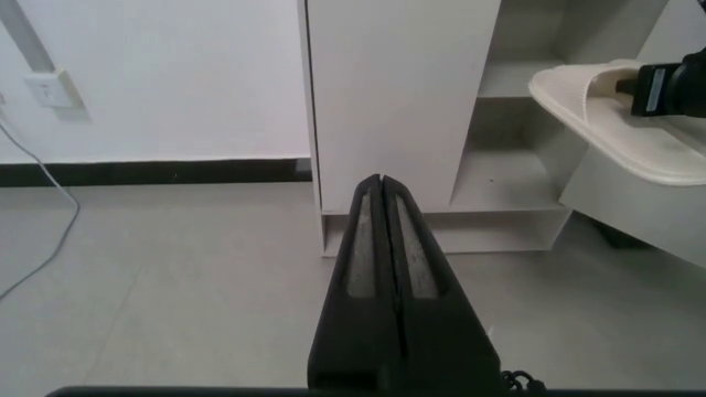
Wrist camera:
dist the surface at (x=311, y=75) to the surface at (x=212, y=297)? Say it as you would aloud.
=> Forty-one centimetres
Going by depth from the camera, is the surface at (x=568, y=260) the nearer one relative to the surface at (x=30, y=325)? (yes/no)
=> No
depth check: the surface at (x=212, y=297) vs the surface at (x=311, y=75), which is farther
=> The surface at (x=212, y=297)
How far is the surface at (x=28, y=279) from me, looking through this camera? Say it as you would aloud.
=> Sixty-four centimetres
Tell me the distance from the camera to the surface at (x=499, y=67). Say it as you would aloud.
=> Fifty-eight centimetres
